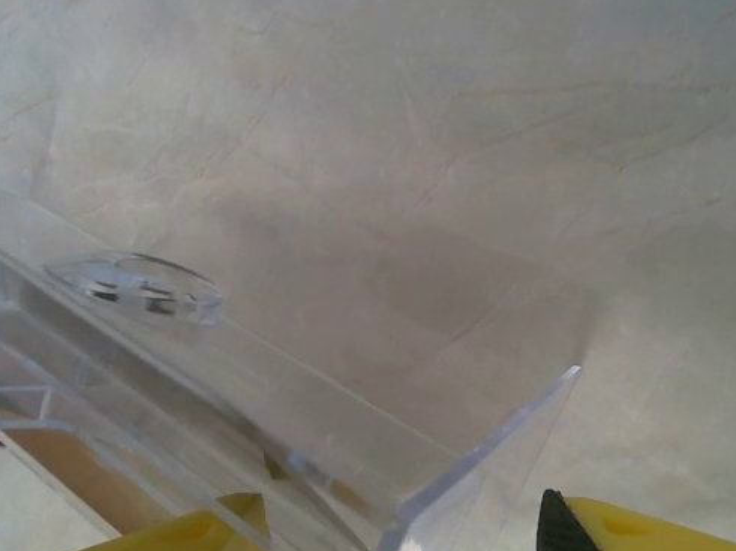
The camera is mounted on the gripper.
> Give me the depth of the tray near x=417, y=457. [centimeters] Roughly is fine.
15 centimeters.
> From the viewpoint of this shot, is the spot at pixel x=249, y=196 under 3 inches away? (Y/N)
N.
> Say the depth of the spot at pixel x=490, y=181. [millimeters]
143 millimeters.
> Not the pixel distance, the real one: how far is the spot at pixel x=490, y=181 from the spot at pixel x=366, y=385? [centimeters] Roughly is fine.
6 centimeters.
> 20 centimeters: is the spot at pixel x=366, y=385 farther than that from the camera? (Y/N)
N.
